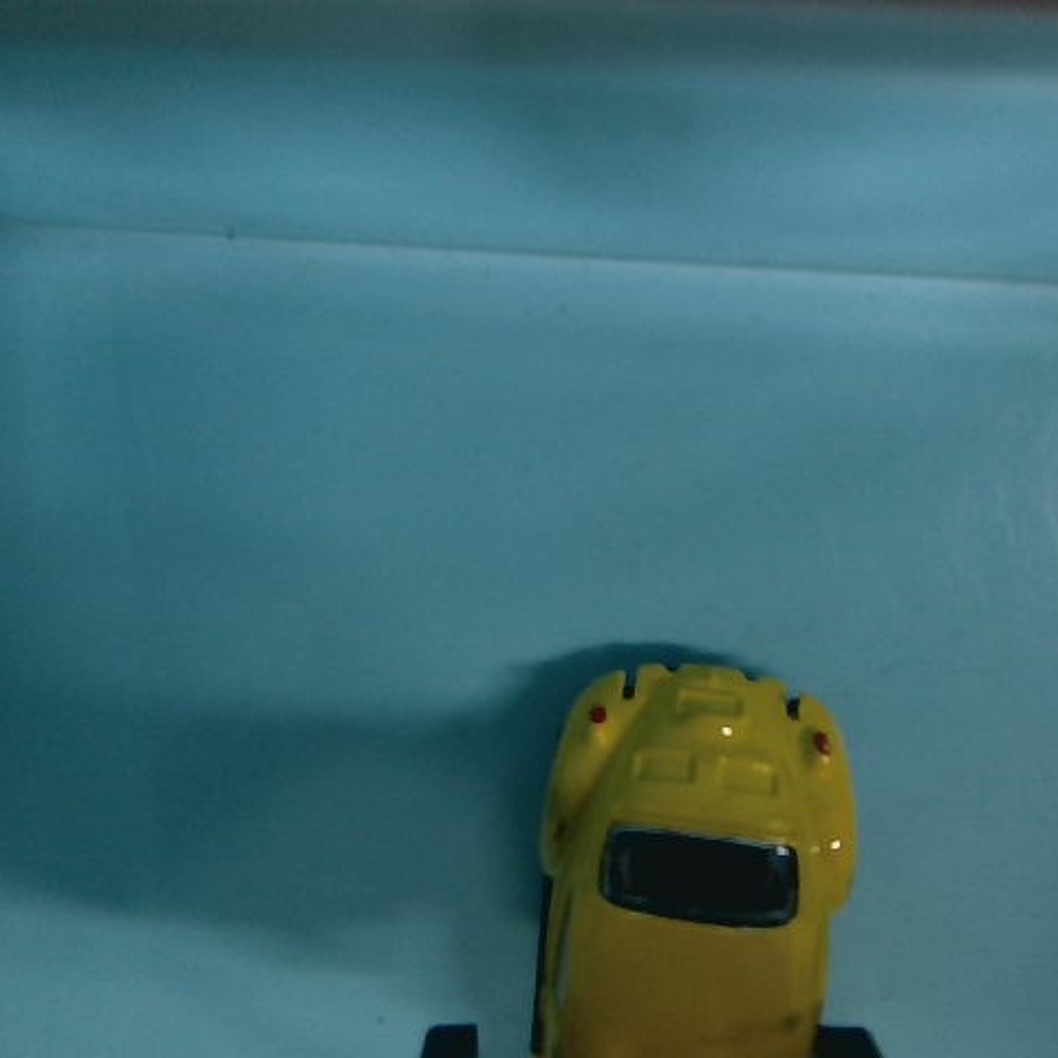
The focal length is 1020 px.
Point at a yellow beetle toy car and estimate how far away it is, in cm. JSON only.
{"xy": [697, 843], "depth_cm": 13.9}
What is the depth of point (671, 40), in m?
0.15
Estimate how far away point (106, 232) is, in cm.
16.4
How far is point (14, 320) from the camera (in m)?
0.17
